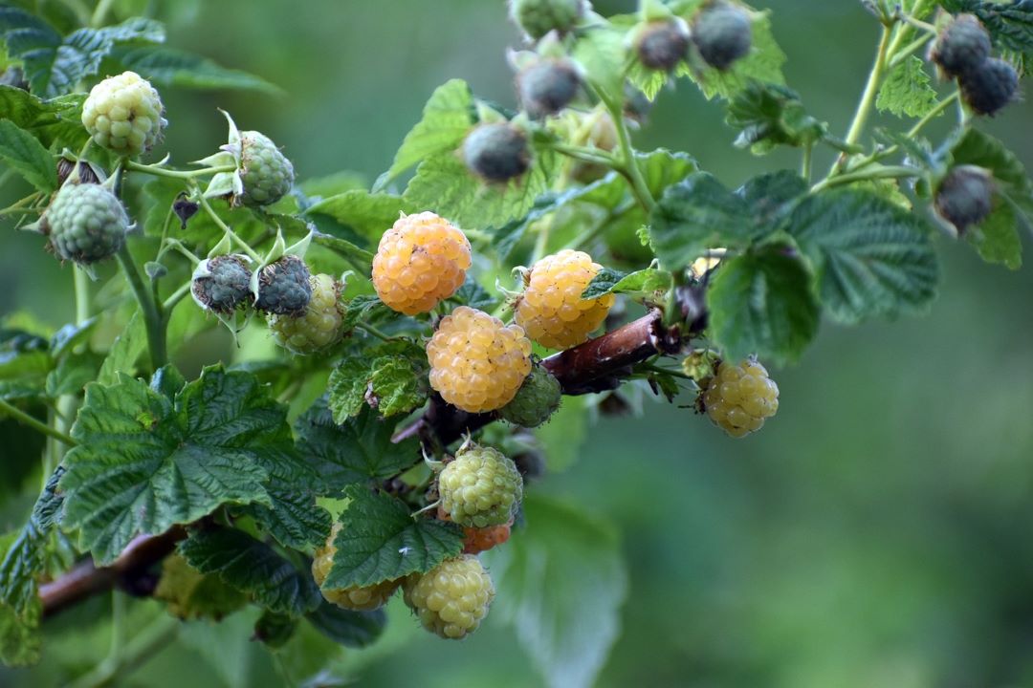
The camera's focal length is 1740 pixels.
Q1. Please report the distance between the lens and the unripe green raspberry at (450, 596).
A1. approx. 12.6 inches

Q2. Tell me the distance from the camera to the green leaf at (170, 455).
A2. approx. 12.9 inches

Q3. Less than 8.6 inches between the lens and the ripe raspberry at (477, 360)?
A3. no

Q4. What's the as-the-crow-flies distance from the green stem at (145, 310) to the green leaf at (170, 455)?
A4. approx. 1.3 inches

